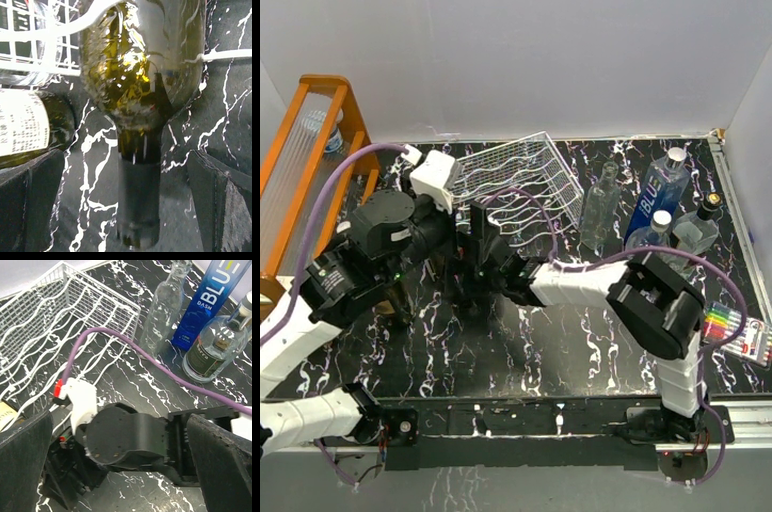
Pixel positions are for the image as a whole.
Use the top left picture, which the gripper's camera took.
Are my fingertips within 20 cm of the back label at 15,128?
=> yes
